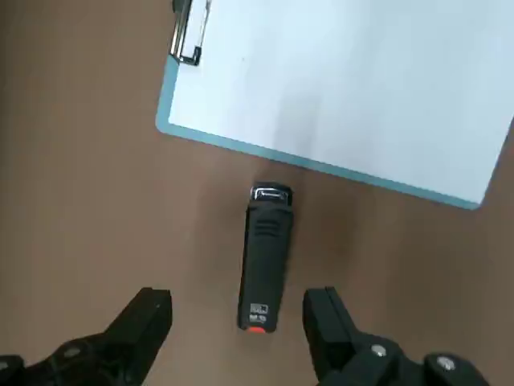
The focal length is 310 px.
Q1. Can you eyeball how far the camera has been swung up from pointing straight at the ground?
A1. about 8°

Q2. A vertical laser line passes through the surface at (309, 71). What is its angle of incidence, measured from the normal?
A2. about 1°

